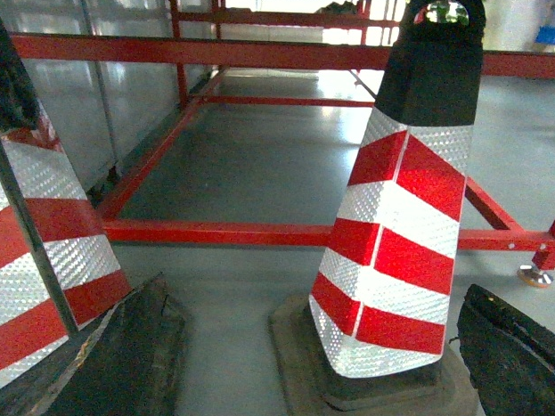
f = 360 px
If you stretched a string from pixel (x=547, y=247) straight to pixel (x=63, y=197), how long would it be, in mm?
About 1040 millimetres, straight-line.
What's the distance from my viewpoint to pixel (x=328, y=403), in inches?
About 24.2 inches.
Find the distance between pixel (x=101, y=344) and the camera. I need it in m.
The depth is 0.072 metres.
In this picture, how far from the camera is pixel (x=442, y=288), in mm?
It's roughly 549 millimetres from the lens.
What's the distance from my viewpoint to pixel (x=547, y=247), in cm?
87.9 centimetres, roughly.
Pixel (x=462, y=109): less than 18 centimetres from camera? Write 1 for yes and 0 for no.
0
